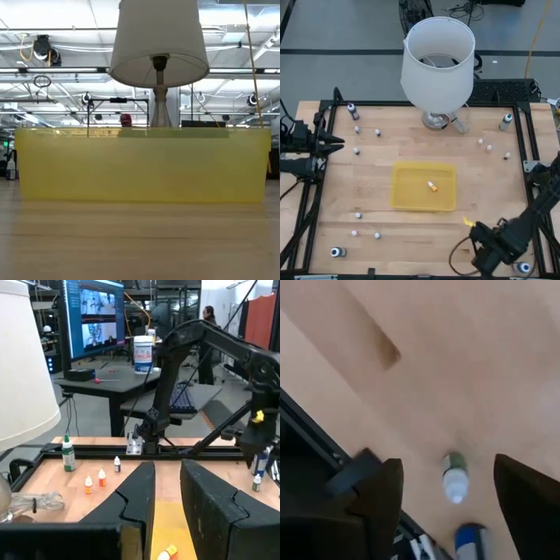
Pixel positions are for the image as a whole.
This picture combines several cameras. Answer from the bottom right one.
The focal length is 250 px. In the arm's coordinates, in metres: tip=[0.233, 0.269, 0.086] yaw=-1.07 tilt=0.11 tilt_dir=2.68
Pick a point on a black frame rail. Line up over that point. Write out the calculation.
Black frame rail: at (298, 421)
Where the gripper would land: (450, 397)
Offset right in the picture ≈ -0.118 m
Offset up in the picture ≈ -0.020 m
Picture right, in the arm's axes = (cos(yaw), sin(yaw)) = (cos(-1.07), sin(-1.07)) = (0.480, -0.877)
Picture up, in the arm's axes = (-sin(yaw), cos(yaw)) = (0.877, 0.480)
Move = offset right × picture right + offset up × picture up = -0.118 × (0.480, -0.877) + (-0.020) × (0.877, 0.480) = (-0.074, 0.094) m
New position = tip + move = (0.233, 0.269) + (-0.074, 0.094) = (0.159, 0.363) m
Length of the move = √((-0.074)² + 0.094²) = 0.120 m
Lined up already (within 0.02 m)? 0.120 ≥ 0.02, so no
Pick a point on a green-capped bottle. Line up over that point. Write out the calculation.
Green-capped bottle: at (455, 478)
Where the gripper would land: (450, 397)
Offset right in the picture ≈ 0.006 m
Offset up in the picture ≈ -0.047 m
Picture right, in the arm's axes = (cos(yaw), sin(yaw)) = (cos(-1.07), sin(-1.07)) = (0.480, -0.877)
Picture up, in the arm's axes = (-sin(yaw), cos(yaw)) = (0.877, 0.480)
Move = offset right × picture right + offset up × picture up = 0.006 × (0.480, -0.877) + (-0.047) × (0.877, 0.480) = (-0.038, -0.028) m
New position = tip + move = (0.233, 0.269) + (-0.038, -0.028) = (0.195, 0.241) m
Length of the move = √((-0.038)² + (-0.028)²) = 0.047 m
Lined up already (within 0.02 m)? 0.047 ≥ 0.02, so no
